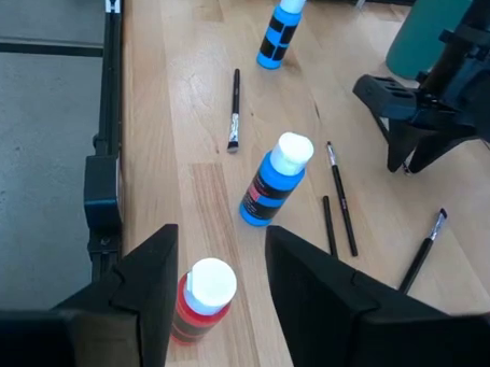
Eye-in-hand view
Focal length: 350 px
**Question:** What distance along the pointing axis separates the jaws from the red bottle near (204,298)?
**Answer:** About 55 millimeters

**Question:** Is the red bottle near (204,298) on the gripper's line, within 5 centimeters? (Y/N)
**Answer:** N

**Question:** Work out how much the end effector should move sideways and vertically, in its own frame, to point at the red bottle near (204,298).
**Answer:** 5 millimeters left, 67 millimeters down

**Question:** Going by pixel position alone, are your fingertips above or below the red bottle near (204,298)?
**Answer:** Above

